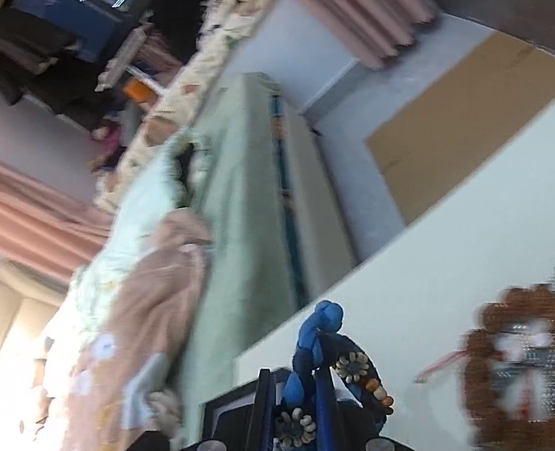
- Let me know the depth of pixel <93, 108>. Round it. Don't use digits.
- seven feet
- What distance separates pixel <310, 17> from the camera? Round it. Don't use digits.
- five feet
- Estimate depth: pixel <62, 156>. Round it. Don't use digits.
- seven feet
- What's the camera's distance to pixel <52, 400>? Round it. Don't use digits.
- four feet
